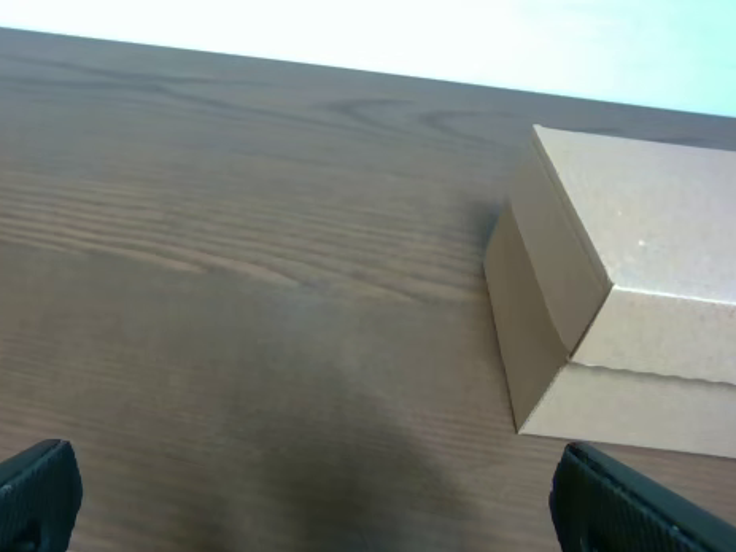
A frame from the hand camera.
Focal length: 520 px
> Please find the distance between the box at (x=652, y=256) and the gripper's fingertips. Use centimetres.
17.5cm
